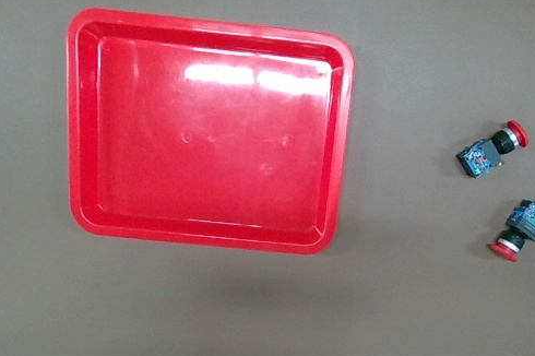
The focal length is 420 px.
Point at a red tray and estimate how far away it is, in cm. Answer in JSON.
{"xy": [209, 125], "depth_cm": 52.9}
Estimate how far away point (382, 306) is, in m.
0.59
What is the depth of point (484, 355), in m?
0.61
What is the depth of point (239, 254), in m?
0.57
